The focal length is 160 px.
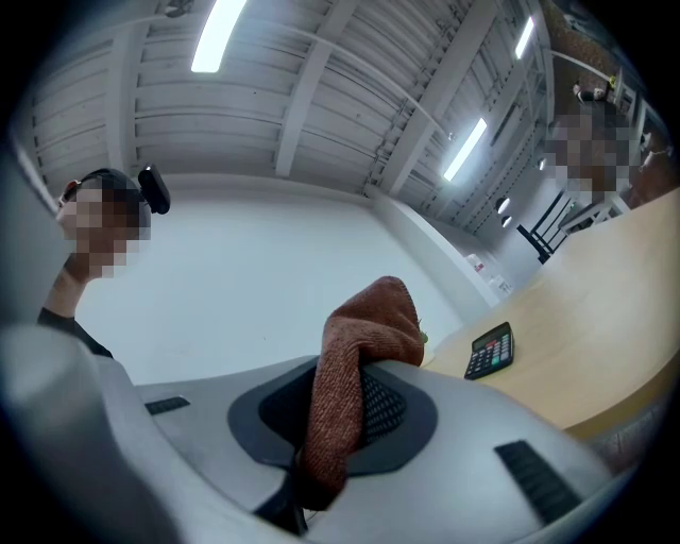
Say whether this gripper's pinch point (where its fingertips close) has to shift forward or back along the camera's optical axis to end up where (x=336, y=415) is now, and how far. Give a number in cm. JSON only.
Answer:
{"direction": "back", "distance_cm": 4.4}

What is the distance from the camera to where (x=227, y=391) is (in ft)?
0.155

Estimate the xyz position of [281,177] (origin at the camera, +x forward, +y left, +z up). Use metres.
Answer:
(1.471, 0.604, 0.955)

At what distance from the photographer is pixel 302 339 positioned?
664 mm

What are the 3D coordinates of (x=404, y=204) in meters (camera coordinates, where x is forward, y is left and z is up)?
(2.252, -0.994, 1.005)

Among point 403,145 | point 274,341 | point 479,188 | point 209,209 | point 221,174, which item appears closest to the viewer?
point 274,341

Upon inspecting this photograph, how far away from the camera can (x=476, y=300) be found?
121.4 cm

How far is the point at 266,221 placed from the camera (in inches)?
43.86

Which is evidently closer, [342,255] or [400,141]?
[342,255]

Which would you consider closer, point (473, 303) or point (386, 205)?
point (473, 303)

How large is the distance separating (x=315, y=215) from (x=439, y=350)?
4.684 ft

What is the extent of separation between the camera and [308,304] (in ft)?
2.618

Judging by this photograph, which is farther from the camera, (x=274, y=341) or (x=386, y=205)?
(x=386, y=205)

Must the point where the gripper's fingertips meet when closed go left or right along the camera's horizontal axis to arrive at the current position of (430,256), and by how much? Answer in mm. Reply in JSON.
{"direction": "right", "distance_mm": 996}

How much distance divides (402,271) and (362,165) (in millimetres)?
1689

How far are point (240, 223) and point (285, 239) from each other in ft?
1.123

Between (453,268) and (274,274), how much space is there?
5.223ft

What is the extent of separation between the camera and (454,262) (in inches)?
54.84

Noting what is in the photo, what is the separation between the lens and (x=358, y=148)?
6.022 feet

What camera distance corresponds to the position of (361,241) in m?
1.443

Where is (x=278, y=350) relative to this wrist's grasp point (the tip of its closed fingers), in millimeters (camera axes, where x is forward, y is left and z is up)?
(483, 239, -274)

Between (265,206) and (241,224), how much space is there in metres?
0.349

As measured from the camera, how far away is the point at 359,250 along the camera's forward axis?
132.8cm

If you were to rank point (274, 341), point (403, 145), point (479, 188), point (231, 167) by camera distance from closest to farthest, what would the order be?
point (274, 341) < point (231, 167) < point (403, 145) < point (479, 188)

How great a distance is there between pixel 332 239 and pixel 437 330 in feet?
3.512

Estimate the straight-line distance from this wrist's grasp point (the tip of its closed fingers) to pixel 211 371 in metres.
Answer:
0.628

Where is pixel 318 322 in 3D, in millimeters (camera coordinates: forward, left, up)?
(752, 103, -255)
